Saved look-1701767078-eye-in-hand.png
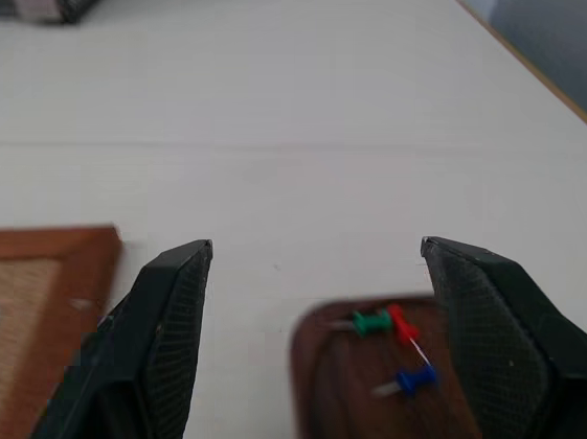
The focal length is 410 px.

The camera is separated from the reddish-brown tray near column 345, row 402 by 145 millimeters.
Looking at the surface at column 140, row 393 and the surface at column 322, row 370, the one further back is the surface at column 322, row 370.
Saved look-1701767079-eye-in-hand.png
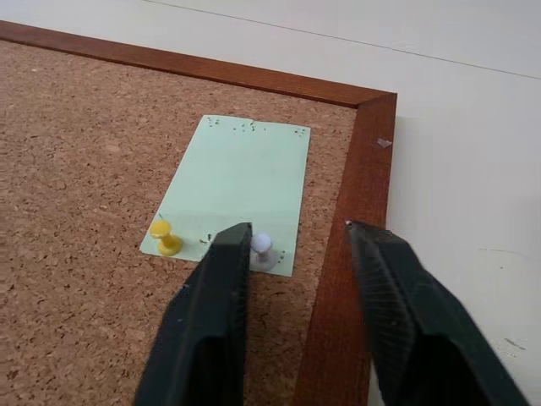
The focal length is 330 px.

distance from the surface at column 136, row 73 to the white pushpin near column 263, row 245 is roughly 132 millimeters
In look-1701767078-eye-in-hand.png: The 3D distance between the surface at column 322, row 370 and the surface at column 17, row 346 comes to 110 millimeters.
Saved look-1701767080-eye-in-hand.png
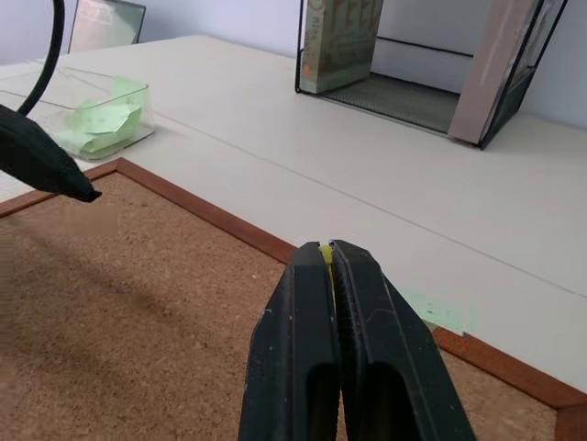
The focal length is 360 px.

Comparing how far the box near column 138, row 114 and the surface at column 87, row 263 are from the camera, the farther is the box near column 138, row 114.
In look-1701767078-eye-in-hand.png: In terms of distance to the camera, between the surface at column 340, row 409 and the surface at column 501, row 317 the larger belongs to the surface at column 340, row 409.
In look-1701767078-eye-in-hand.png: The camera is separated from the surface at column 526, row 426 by 65 millimeters.
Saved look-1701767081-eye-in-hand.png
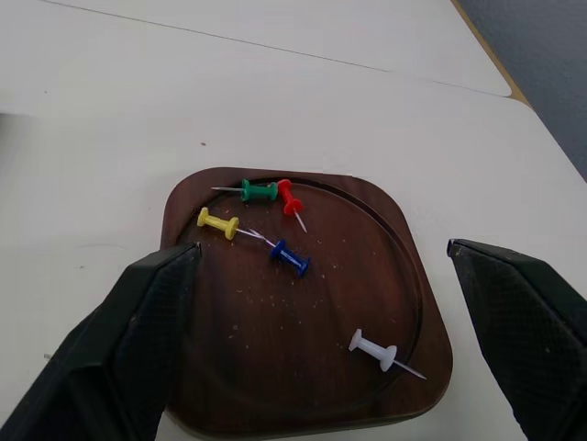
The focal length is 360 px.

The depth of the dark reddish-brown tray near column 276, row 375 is 113 millimeters.
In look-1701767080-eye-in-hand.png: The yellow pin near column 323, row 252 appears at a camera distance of 89 millimeters.
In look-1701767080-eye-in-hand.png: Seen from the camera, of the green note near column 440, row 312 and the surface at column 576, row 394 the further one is the green note near column 440, row 312.
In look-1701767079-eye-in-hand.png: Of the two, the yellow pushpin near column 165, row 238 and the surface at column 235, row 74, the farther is the surface at column 235, row 74.
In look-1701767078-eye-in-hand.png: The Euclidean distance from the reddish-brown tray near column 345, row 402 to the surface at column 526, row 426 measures 89 millimeters.
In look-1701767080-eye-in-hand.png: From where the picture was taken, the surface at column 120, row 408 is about 161 millimeters away.
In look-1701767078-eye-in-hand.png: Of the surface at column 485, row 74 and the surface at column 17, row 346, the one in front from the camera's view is the surface at column 17, row 346.
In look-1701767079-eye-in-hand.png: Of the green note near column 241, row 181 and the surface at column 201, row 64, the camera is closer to the green note near column 241, row 181.
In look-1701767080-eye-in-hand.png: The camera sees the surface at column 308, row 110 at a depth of 500 millimeters.
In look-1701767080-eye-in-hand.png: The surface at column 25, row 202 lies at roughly 279 millimeters from the camera.
